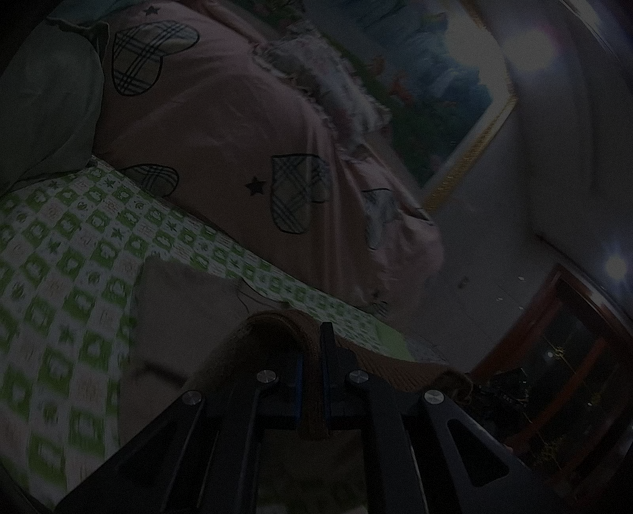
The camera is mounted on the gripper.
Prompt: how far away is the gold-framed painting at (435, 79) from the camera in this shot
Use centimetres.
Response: around 67.8 cm

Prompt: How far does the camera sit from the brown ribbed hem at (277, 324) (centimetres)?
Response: around 10.7 cm

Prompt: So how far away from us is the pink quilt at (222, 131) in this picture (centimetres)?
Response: around 40.1 cm

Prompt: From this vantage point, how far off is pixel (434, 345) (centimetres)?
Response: around 176.8 cm

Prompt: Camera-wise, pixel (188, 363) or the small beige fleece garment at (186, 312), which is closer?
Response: pixel (188, 363)

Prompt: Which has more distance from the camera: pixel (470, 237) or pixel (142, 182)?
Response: pixel (470, 237)

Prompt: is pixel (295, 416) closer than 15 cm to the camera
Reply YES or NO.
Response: YES

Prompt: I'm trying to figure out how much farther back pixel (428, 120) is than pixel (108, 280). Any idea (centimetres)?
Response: around 52.5 cm

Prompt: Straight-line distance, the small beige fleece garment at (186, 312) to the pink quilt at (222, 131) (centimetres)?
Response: around 34.1 cm

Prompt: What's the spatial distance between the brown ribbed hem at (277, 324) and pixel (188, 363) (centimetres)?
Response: around 22.7 cm

